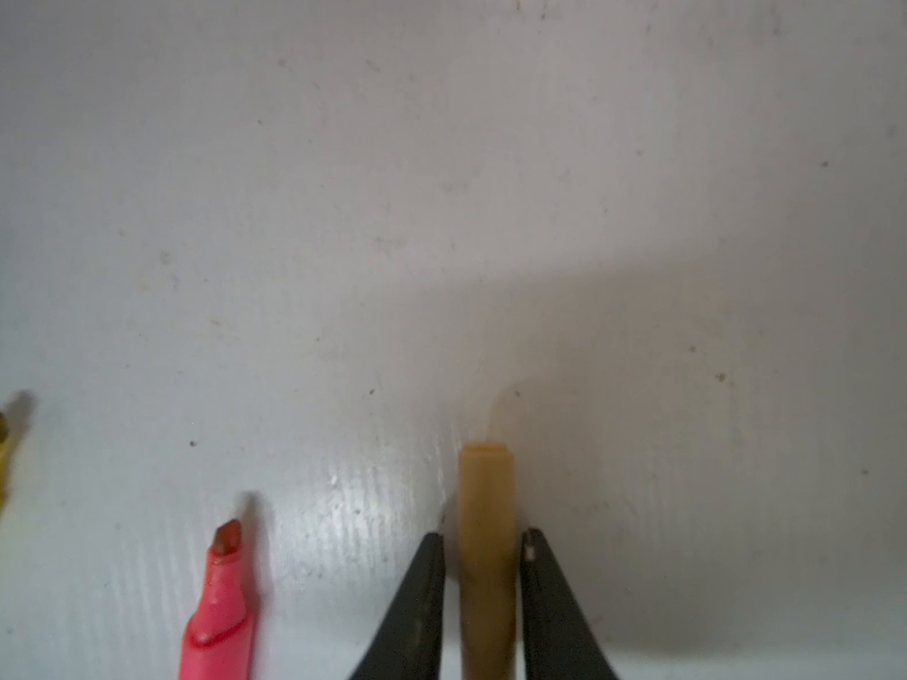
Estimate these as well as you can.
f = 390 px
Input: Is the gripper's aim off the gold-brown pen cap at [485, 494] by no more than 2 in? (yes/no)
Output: yes
